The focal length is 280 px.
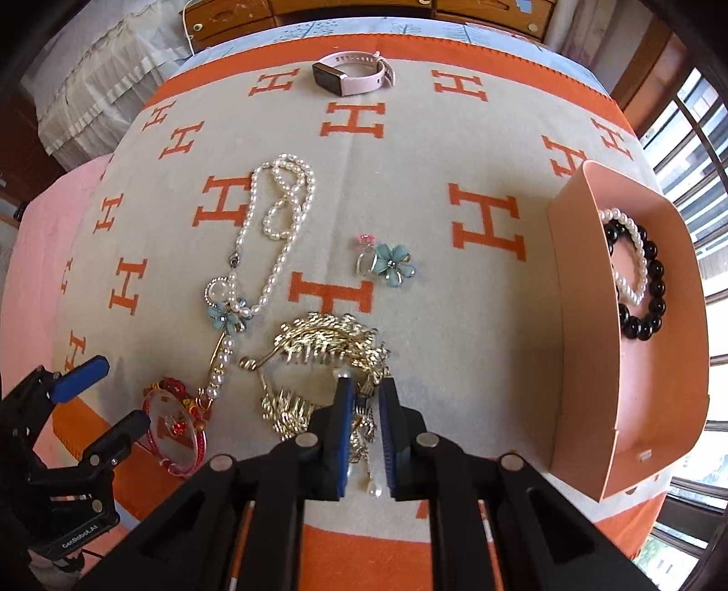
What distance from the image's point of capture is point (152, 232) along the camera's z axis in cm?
16.7

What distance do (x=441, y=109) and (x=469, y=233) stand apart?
0.114 m

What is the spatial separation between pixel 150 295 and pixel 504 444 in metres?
0.246

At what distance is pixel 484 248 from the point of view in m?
0.143

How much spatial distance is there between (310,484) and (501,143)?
0.737 ft

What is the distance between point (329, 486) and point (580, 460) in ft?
0.398

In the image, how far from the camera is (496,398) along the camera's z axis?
0.421 ft

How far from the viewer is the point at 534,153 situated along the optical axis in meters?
0.154

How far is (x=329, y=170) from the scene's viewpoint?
160 mm

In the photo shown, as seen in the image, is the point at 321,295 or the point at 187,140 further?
the point at 187,140

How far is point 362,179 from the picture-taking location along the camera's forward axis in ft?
0.515

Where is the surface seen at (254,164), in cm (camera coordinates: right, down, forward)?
(-7.9, -10.7, 16.8)

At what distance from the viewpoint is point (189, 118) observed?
0.635 feet

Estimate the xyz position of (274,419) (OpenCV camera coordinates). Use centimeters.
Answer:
(-4.8, 5.7, 13.5)

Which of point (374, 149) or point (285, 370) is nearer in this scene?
point (285, 370)

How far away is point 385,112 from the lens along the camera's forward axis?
0.168m

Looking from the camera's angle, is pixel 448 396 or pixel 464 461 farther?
pixel 448 396

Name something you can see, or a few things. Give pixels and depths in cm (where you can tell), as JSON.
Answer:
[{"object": "orange box", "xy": [587, 318], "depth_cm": 10.8}, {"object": "pink watch", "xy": [355, 77]}, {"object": "black bead bracelet", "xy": [645, 296]}, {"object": "blue flower ring", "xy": [387, 263]}]
